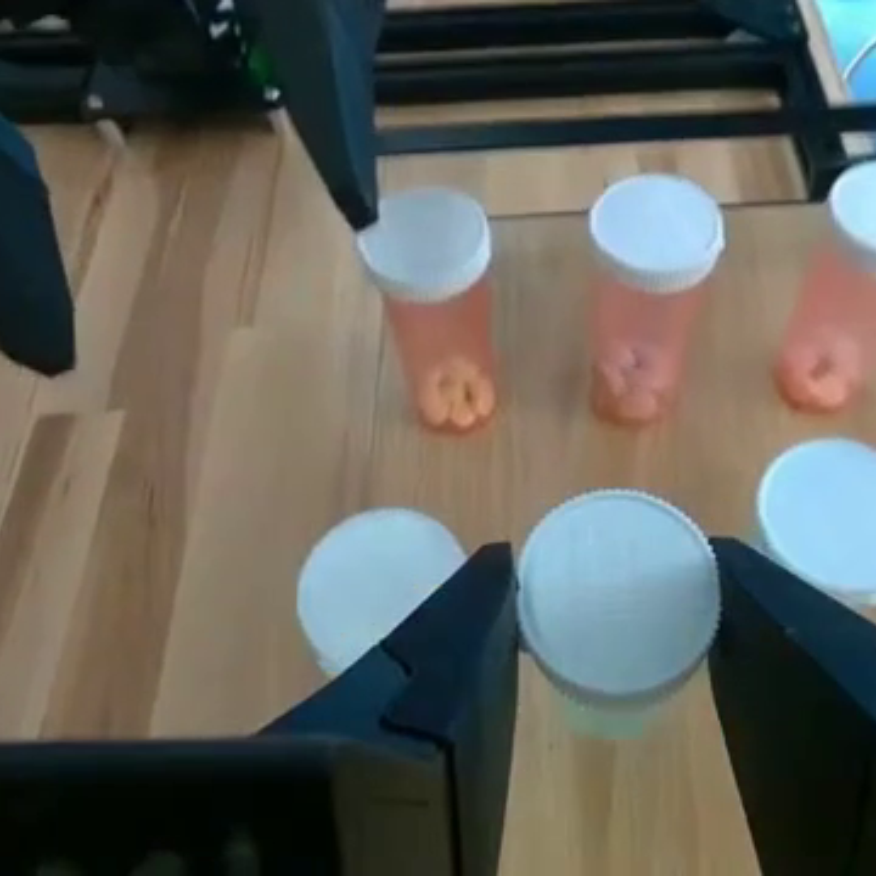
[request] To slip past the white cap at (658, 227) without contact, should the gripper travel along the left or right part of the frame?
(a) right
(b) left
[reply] b
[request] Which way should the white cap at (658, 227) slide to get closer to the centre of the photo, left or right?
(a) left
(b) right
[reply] a
